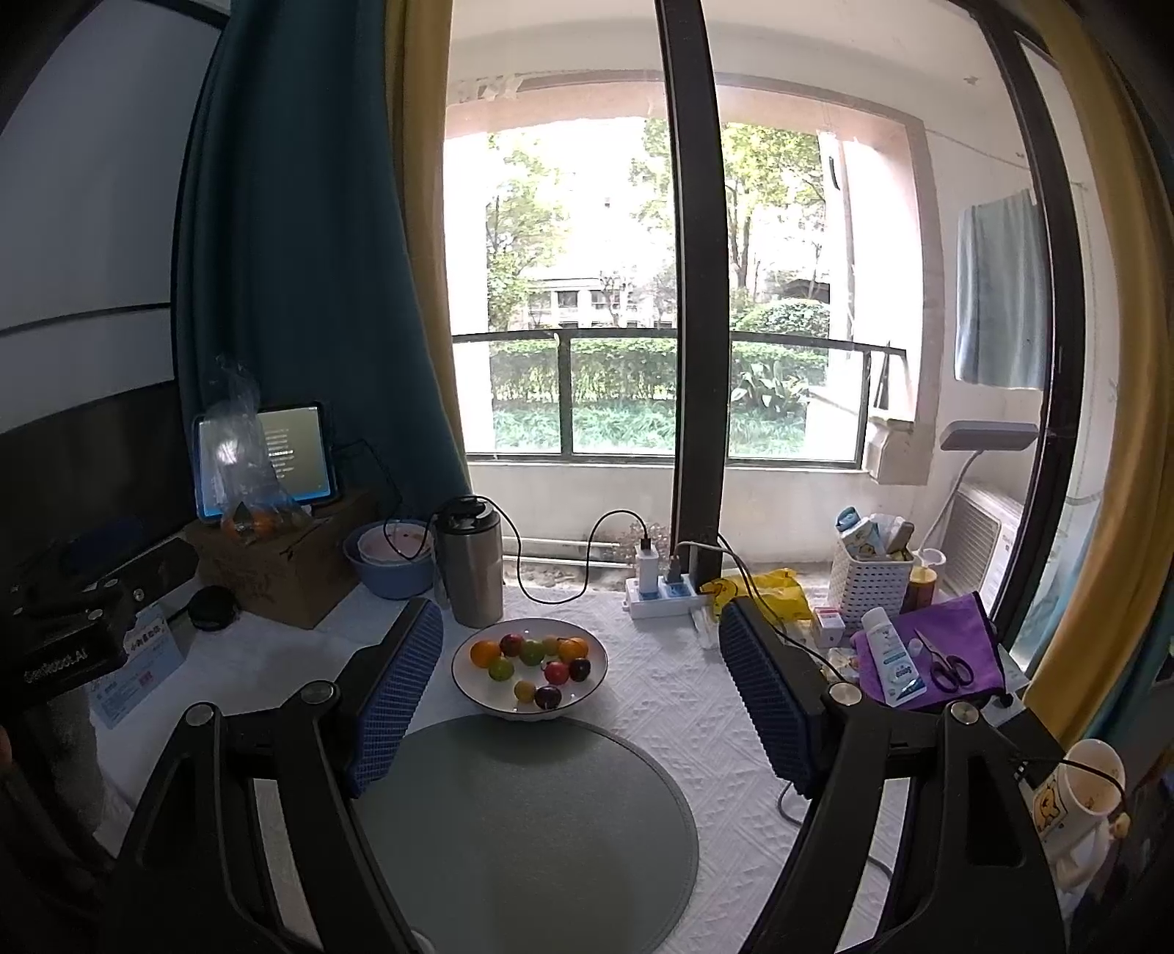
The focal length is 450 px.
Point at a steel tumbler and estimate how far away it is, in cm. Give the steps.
Pixel: (470, 566)
Edge pixels: (437, 564), (503, 560)
Size in pixels = √((503 - 437)² + (564 - 560)²) = 66 px
Real size ≈ 8.8 cm
Depth = focal length · real size / size in pixels = 450 · 8.8 / 66 = 60.0 cm
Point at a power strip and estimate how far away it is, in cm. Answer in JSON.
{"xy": [661, 595], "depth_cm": 61.6}
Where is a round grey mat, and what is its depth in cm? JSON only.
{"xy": [529, 815], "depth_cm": 31.1}
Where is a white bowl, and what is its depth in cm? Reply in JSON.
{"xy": [588, 679], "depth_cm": 47.7}
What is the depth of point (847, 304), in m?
1.73
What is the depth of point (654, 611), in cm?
60.8
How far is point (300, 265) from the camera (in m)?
0.57
